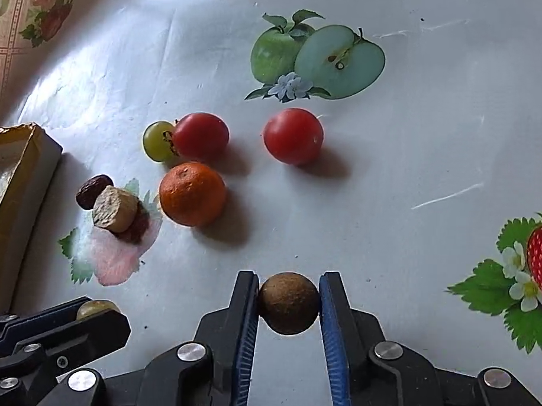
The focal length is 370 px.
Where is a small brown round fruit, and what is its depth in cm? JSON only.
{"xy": [287, 303], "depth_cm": 11.5}
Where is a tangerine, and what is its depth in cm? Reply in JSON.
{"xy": [192, 191], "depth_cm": 18.0}
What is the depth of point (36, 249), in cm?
23.7
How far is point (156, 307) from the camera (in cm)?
18.0
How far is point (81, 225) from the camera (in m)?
0.231
